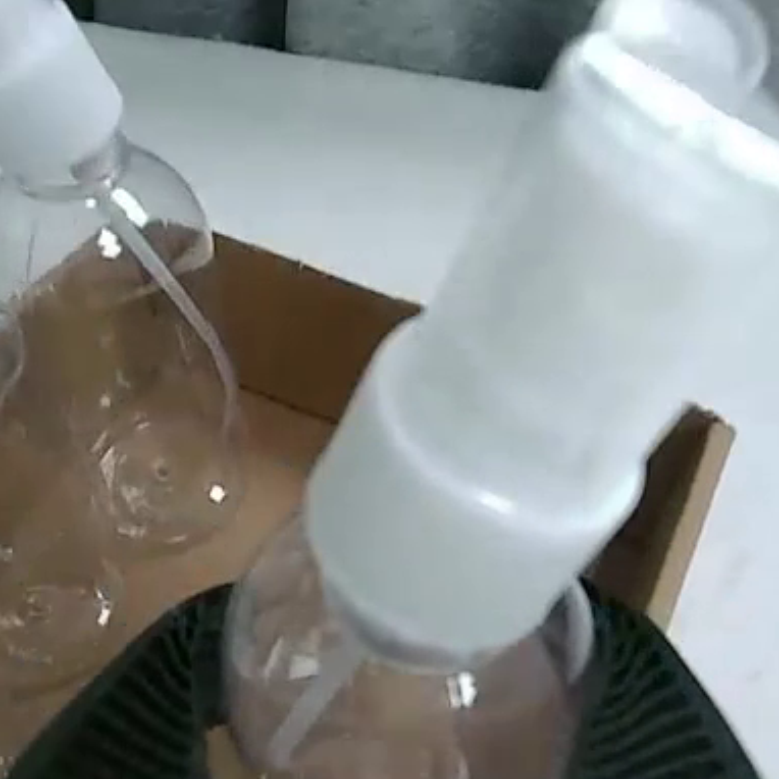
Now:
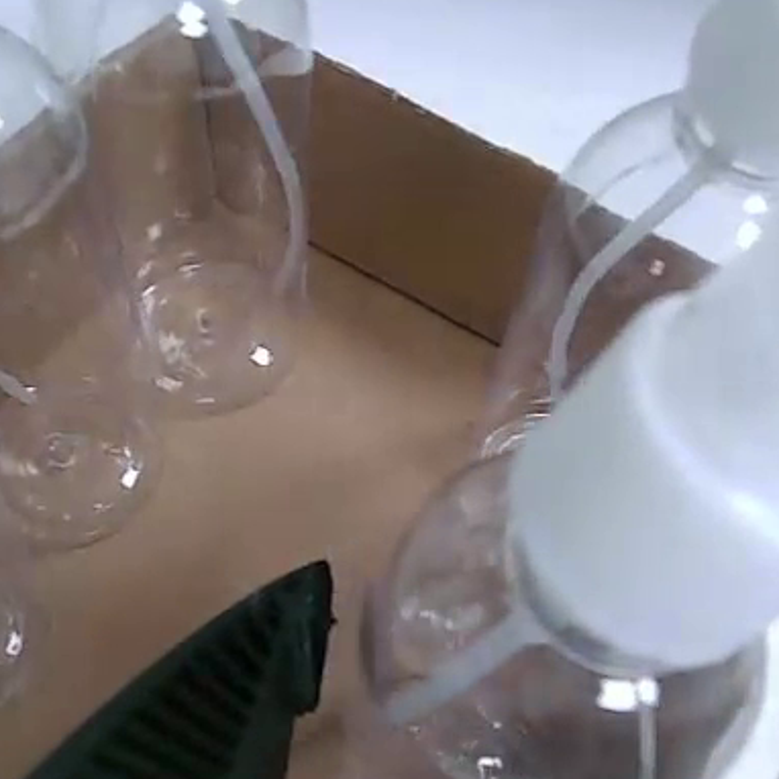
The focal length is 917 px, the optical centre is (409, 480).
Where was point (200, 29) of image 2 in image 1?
[117, 249]
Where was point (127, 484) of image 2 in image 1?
[102, 622]
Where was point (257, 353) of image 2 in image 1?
[213, 491]
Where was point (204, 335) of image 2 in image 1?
[163, 483]
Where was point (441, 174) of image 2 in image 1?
[355, 322]
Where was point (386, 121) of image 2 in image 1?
[302, 284]
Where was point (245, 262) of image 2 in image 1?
[190, 416]
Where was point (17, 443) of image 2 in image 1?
out of view
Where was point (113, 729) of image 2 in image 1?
on the gripper
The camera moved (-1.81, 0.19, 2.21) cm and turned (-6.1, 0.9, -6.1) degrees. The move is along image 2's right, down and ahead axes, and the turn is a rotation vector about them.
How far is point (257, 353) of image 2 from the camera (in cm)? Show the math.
Match in image 1: (213, 491)
Lens distortion: small
Corrected for the turn = (213, 491) rotated by (6.1, -0.9, 6.1) degrees = (202, 371)
Parallax in x = 202 - 257 = -55 px
Pixels from centre = 202 - 409 = -207 px
Depth = (focal length * move right - pixels from centre * move ahead) / parallax = (917 * (-1.81) - (-207) * 2.21) / (-55) = (-1659.77 - (-457.47)) / (-55) = -1202.3 / (-55) = 21.9 cm
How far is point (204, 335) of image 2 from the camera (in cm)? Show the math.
Match in image 1: (163, 483)
Lens distortion: small
Corrected for the turn = (163, 483) rotated by (6.1, -0.9, 6.1) degrees = (152, 358)
Parallax in x = 152 - 204 = -52 px
Pixels from centre = 152 - 409 = -257 px
Depth = (focal length * move right - pixels from centre * move ahead) / parallax = (917 * (-1.81) - (-257) * 2.21) / (-52) = (-1659.77 - (-567.97)) / (-52) = -1091.8 / (-52) = 21.0 cm
